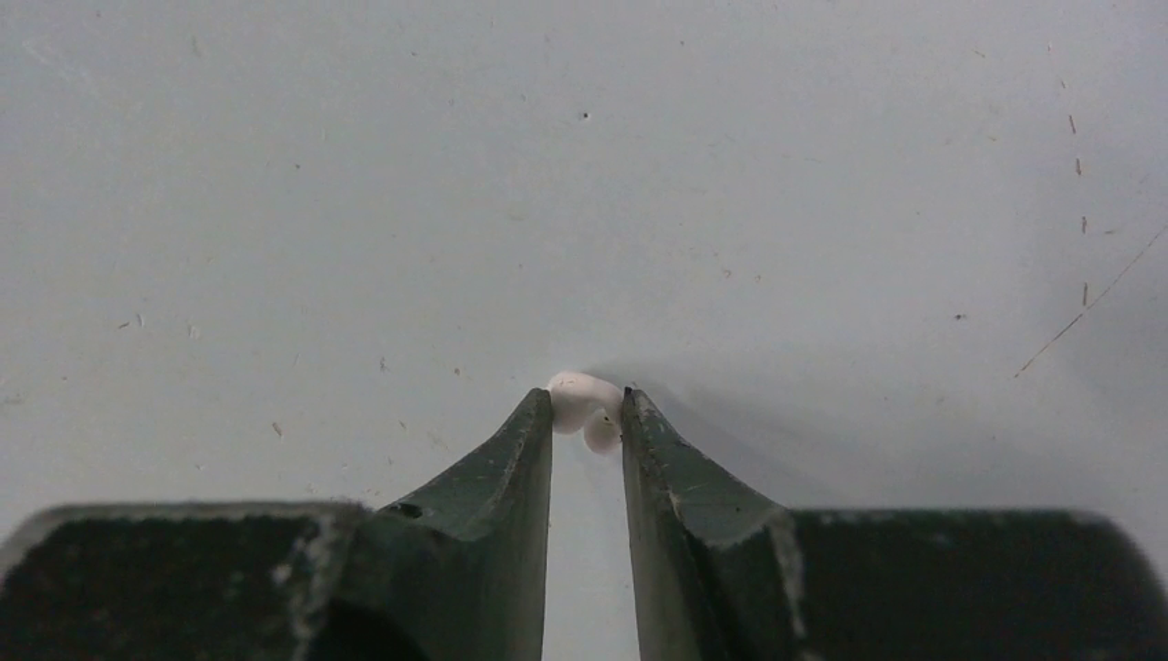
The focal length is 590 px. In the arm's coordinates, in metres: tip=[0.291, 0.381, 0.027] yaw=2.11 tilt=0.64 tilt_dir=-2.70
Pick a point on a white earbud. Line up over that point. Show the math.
White earbud: at (586, 398)
Spot straight below the gripper: (584, 388)
Error right in the image ≈ 0.001 m
Error up in the image ≈ -0.003 m
Image right, in the arm's axes = (cos(yaw), sin(yaw)) = (cos(2.11), sin(2.11)) = (-0.513, 0.858)
Image up, in the arm's axes = (-sin(yaw), cos(yaw)) = (-0.858, -0.513)
Move = error right * image right + error up * image up = 0.001 * (-0.513, 0.858) + (-0.003) * (-0.858, -0.513) = (0.002, 0.002) m
Goal = tip + move = (0.291, 0.381) + (0.002, 0.002) = (0.293, 0.383) m
Distance to move = sqrt(0.002^2 + 0.002^2) = 0.003 m
Lined up already (within 0.02 m)? 0.003 < 0.02, so yes
